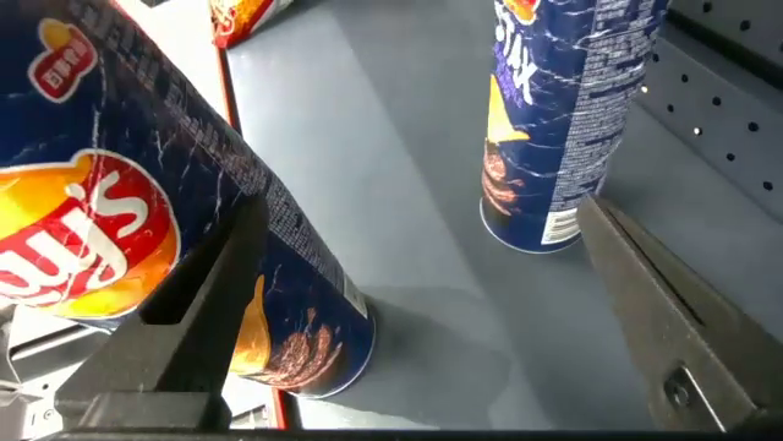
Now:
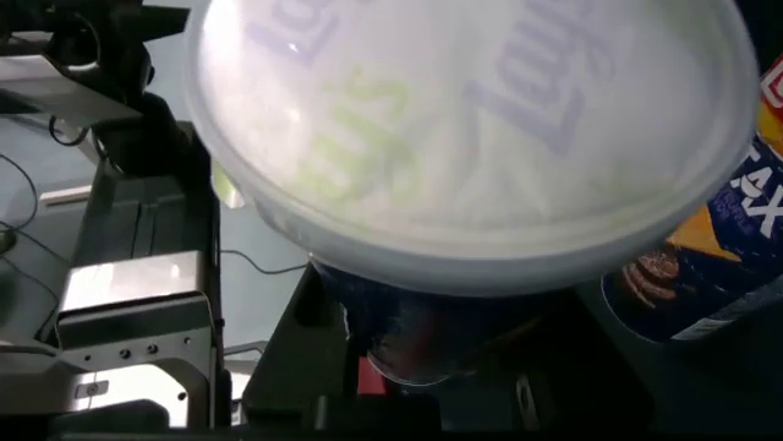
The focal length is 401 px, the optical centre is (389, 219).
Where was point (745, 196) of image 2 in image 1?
[513, 70]
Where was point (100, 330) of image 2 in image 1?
[55, 357]
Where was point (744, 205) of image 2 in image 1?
[514, 78]
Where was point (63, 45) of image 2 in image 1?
out of view
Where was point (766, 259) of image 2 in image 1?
[540, 127]
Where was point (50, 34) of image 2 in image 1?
out of view
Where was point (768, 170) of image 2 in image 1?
[517, 36]
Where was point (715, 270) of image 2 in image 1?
[521, 155]
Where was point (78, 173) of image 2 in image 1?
hidden
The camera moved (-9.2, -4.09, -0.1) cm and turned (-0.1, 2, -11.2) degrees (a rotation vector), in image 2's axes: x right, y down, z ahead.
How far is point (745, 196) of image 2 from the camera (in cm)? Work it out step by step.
Same point in image 1: (513, 70)
Lens distortion: small
Corrected for the turn = (513, 70) rotated by (0.1, -2, 11.2) degrees = (524, 96)
Parallax in x = 524 − 745 = -221 px
Pixels from centre = 524 − 389 = 135 px
Depth = (focal length × move right − pixels from centre × move ahead) / parallax = (401 × (-9.2) − 135 × (-0.1)) / (-221) = (-3689.2 − (-13.5)) / (-221) = -3675.7 / (-221) = 16.6 cm
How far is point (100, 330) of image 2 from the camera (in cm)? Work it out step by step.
Same point in image 1: (55, 357)
Lens distortion: small
Corrected for the turn = (55, 357) rotated by (0.1, -2, 11.2) degrees = (9, 290)
Parallax in x = 9 − 100 = -91 px
Pixels from centre = 9 − 389 = -380 px
Depth = (focal length × move right − pixels from centre × move ahead) / parallax = (401 × (-9.2) − (-380) × (-0.1)) / (-91) = (-3689.2 − 38) / (-91) = -3727.2 / (-91) = 41.0 cm
